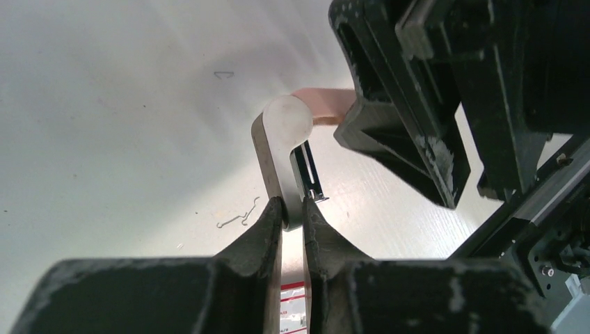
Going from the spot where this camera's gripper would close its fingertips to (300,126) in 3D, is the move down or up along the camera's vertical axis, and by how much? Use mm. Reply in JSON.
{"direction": "up", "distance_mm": 38}

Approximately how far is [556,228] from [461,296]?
38.3cm

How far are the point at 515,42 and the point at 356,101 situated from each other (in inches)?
2.68

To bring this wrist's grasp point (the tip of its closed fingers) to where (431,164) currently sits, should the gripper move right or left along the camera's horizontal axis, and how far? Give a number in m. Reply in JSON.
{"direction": "right", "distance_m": 0.051}

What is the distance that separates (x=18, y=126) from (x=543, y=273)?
18.00 inches

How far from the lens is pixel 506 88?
0.071 metres

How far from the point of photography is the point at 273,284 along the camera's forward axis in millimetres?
89

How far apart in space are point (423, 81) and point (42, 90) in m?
0.193

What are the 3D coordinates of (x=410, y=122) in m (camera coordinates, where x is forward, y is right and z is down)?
(0.097, 0.036, -0.015)

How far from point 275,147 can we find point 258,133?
0.041 ft

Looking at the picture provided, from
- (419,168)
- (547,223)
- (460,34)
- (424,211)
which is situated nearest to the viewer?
(460,34)

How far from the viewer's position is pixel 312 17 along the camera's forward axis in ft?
0.692

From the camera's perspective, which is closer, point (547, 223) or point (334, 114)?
point (334, 114)

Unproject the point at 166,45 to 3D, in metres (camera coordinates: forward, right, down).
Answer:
(0.181, -0.080, -0.075)

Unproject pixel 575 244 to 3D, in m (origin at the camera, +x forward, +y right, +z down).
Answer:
(0.317, 0.296, 0.080)

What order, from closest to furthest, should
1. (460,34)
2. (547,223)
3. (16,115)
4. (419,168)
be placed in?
(460,34)
(419,168)
(16,115)
(547,223)

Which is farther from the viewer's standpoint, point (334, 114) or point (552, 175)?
point (552, 175)

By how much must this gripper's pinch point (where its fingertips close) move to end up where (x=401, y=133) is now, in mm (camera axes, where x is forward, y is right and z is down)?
(-11, 50, -34)

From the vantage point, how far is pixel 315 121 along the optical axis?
6.11 inches

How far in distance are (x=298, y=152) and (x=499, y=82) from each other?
0.309 ft

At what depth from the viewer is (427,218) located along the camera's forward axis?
0.262 metres

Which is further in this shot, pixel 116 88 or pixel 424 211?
pixel 424 211

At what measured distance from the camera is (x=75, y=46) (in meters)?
0.166

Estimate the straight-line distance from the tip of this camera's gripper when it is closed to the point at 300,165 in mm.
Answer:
20

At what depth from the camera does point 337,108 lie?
0.158 meters

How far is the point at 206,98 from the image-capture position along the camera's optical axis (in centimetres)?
19.2

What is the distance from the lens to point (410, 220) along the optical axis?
0.840ft
